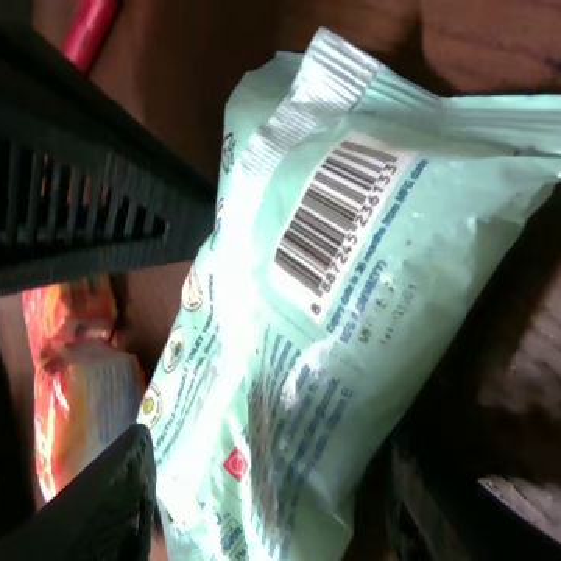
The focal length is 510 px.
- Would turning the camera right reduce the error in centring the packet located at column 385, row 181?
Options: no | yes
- yes
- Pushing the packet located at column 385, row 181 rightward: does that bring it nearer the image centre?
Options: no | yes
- no
